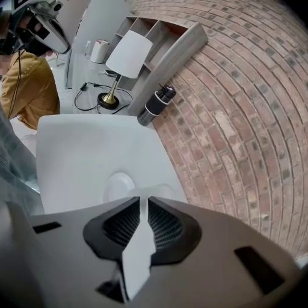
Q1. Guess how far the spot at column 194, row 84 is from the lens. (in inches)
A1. Looks like 14.6 in.

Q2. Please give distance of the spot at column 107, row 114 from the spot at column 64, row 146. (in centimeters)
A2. I'd say 25.3 cm.

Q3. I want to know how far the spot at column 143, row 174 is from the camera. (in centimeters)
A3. Estimated at 39.3 cm.

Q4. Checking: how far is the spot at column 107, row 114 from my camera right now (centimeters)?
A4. Around 39.1 cm.

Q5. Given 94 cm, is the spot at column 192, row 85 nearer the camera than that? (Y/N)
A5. Y

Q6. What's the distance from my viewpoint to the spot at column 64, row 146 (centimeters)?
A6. Close to 22.1 cm.

